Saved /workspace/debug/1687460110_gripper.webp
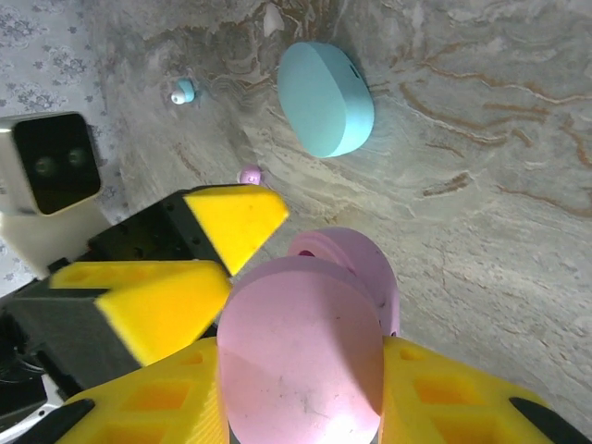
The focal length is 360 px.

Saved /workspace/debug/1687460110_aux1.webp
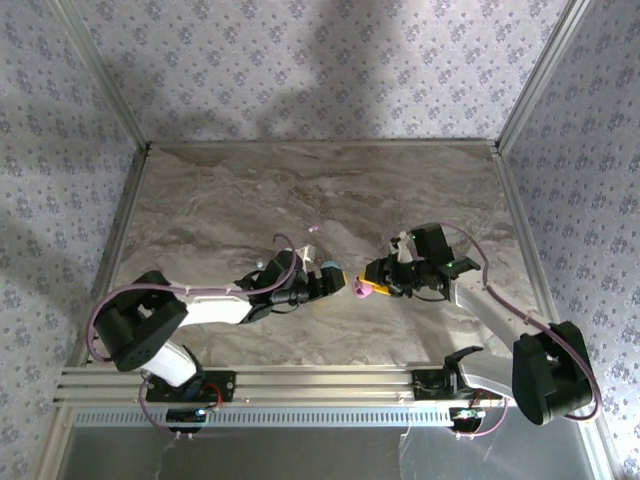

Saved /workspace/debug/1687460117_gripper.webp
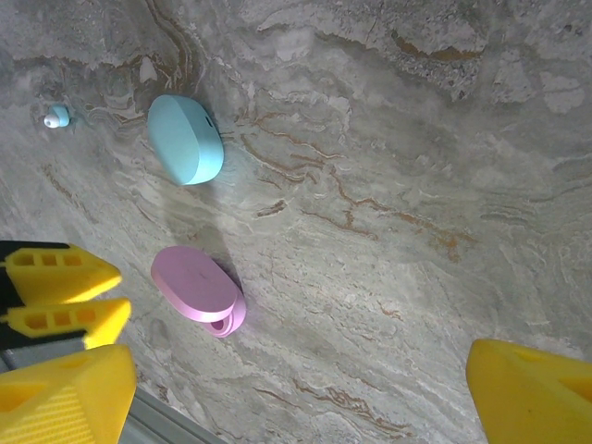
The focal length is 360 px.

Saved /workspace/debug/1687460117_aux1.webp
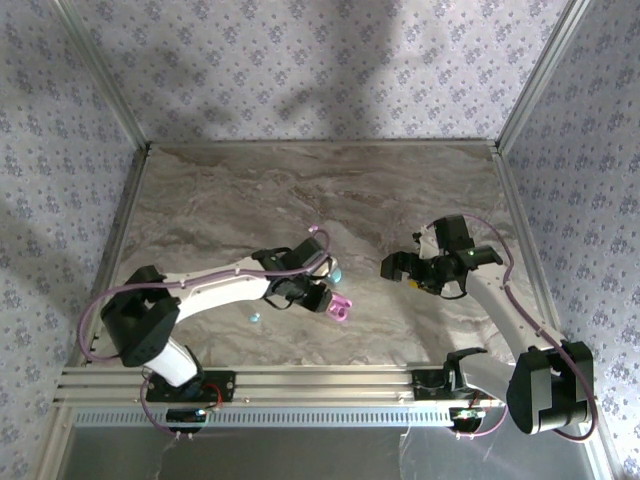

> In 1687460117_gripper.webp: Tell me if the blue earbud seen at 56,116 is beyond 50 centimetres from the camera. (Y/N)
N
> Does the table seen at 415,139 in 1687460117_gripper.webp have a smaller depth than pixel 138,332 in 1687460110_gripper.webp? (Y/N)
N
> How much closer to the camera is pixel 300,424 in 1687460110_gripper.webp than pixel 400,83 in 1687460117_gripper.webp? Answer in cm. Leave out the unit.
8.0
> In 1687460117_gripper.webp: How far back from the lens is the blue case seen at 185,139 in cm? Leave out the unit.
21.7
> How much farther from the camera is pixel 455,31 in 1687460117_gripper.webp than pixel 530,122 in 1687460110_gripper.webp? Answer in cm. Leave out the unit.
2.1
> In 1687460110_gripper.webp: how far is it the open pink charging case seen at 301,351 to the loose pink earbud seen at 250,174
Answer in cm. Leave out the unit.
20.2
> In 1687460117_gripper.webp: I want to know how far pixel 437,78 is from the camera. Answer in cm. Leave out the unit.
15.4
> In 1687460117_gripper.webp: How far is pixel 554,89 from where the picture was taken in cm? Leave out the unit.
13.2
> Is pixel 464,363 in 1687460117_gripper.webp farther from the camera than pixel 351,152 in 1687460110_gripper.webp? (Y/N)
N
